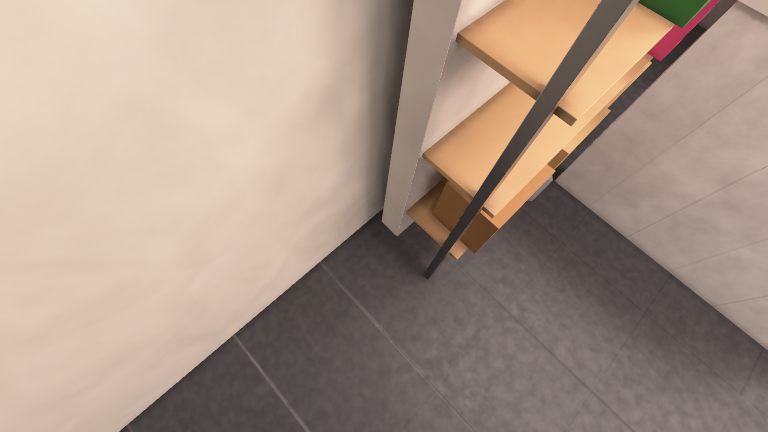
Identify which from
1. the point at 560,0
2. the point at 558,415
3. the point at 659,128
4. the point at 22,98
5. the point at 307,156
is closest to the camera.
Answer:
the point at 22,98

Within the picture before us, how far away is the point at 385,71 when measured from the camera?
115.7 centimetres

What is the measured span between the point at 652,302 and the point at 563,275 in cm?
54.5

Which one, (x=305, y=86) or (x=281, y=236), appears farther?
(x=281, y=236)

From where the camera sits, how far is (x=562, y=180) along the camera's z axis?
2377mm

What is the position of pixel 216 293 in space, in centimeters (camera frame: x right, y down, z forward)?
(-67.1, 31.0, 140.4)

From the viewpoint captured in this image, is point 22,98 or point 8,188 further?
point 8,188

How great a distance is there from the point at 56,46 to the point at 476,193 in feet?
3.322

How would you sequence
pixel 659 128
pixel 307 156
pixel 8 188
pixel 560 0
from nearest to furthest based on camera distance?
pixel 8 188
pixel 560 0
pixel 307 156
pixel 659 128

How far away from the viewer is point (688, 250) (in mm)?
2015

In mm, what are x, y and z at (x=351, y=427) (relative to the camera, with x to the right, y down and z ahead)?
(-163, 1059, 1756)

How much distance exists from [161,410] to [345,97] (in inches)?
69.80

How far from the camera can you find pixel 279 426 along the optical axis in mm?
1738

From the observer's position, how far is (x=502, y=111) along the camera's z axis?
4.559 feet

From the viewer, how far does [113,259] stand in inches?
34.18

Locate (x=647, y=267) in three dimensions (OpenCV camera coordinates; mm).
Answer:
(1663, 325, 2212)

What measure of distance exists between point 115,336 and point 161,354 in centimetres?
37.9

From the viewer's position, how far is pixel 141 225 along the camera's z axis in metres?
0.856

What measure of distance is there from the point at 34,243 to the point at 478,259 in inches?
77.05

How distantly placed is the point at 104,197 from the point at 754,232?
256.7cm

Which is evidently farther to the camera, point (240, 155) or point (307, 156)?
point (307, 156)

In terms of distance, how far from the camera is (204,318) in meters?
1.487

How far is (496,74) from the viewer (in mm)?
1258
